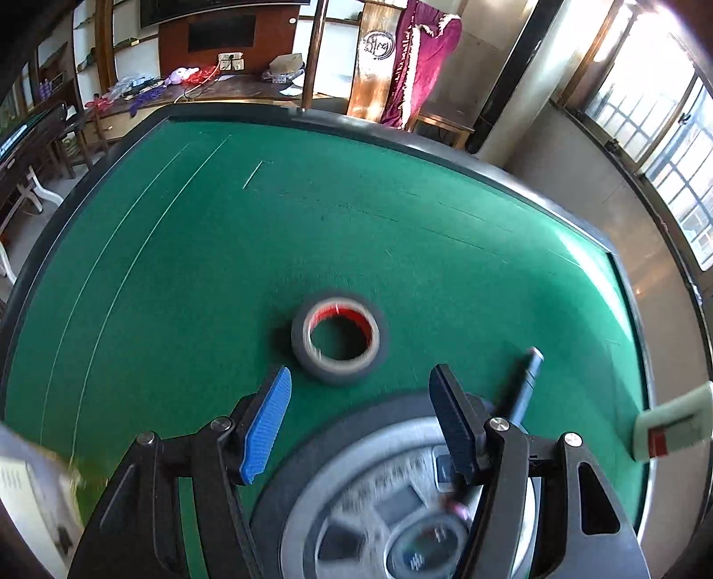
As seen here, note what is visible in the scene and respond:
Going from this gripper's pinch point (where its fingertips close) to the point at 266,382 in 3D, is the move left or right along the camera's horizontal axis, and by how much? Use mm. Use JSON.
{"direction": "left", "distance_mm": 35}

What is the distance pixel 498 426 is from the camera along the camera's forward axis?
69 millimetres

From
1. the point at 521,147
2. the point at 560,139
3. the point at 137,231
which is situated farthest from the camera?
the point at 521,147

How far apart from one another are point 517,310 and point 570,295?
114 mm

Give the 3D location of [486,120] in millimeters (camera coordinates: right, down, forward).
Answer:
(725, -1025, 1157)

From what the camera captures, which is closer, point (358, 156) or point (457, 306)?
point (457, 306)

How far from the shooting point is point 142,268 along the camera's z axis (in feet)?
0.54

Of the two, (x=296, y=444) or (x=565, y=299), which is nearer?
(x=296, y=444)

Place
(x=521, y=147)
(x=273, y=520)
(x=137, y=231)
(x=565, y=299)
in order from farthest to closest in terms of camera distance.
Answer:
1. (x=521, y=147)
2. (x=565, y=299)
3. (x=137, y=231)
4. (x=273, y=520)

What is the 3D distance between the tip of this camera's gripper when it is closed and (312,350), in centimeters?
3.7

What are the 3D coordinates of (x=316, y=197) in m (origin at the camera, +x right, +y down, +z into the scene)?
(-0.037, -0.093, 0.229)

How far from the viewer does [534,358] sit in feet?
0.64

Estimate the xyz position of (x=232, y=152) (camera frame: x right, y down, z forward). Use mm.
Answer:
(-134, -162, 240)

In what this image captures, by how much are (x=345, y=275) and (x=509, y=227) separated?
0.21 m

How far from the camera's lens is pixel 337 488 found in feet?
0.43

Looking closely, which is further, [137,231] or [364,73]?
[364,73]

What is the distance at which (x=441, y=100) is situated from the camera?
1307 mm

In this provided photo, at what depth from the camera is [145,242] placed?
0.568 feet

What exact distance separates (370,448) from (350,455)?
0.01m

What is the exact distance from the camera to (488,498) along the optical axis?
4.6cm

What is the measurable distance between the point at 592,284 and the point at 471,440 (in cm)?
38.0

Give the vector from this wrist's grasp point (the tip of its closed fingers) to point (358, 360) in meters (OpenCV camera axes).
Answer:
(0.001, -0.001, 0.028)

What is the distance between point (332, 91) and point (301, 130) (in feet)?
3.76

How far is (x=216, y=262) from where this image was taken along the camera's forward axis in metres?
0.18

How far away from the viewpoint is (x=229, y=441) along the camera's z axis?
6.8 cm

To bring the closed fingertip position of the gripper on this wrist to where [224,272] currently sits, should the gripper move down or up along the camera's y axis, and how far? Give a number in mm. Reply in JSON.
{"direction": "up", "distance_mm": 56}

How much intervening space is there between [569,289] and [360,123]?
1.131 feet
